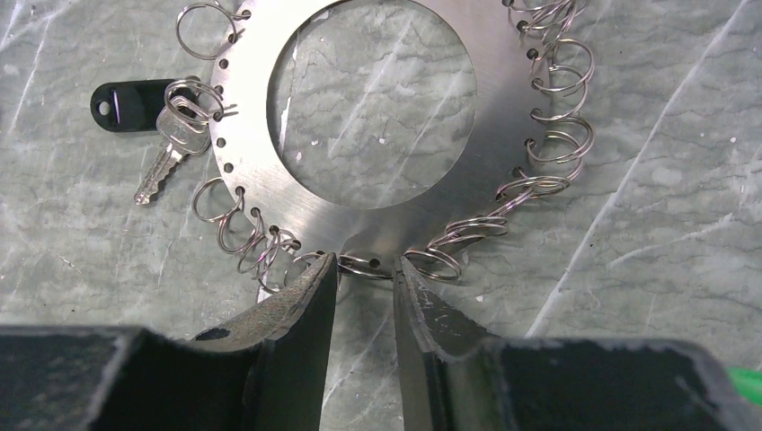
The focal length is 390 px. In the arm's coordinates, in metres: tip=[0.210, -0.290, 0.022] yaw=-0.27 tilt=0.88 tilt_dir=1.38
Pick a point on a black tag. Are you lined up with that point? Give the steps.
Black tag: pixel (135, 103)
Going straight down, the gripper lands at: (368, 259)
Offset right in the image ≈ -0.107 m
Offset up in the image ≈ 0.067 m
Image right, in the arm's axes = (cos(yaw), sin(yaw)) = (cos(-0.27), sin(-0.27)) = (0.964, -0.267)
Image up, in the arm's axes = (-sin(yaw), cos(yaw)) = (0.267, 0.964)
Move = offset right · image right + offset up · image up = -0.107 · (0.964, -0.267) + 0.067 · (0.267, 0.964) = (-0.085, 0.093) m
New position = tip + move = (0.210, -0.290) + (-0.085, 0.093) = (0.125, -0.197) m
Length of the move = √((-0.085)² + 0.093²) = 0.126 m
Lined up (within 0.02 m)? 0.126 ≥ 0.02, so no
